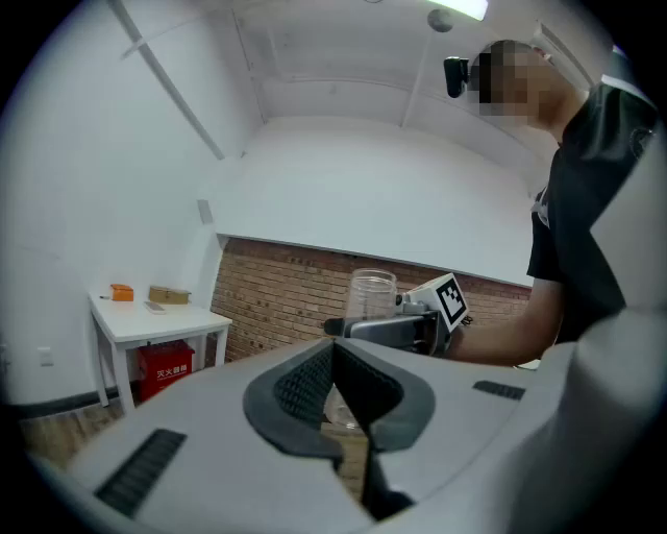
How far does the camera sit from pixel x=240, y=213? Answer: 4.0 feet
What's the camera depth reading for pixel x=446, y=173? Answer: 4.0 feet
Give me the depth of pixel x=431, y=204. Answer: 3.8 feet
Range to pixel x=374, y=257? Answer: 3.7 feet
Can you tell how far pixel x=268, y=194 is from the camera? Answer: 4.1 feet
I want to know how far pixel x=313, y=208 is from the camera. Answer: 3.9 feet
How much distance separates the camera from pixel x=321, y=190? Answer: 4.0 feet
